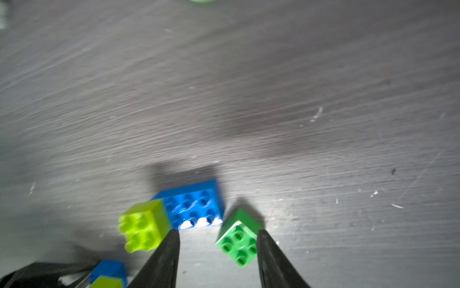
the blue brick at pixel column 194, row 204 offset from the fingertips along pointing direction: 42 mm
the blue brick at pixel column 194, row 204 left/right of gripper: Left
TCP lateral offset to the lime green brick at pixel column 144, row 226: 64 mm to the left
tool tip to the lime green brick at pixel column 144, row 226 along axis: 26 mm
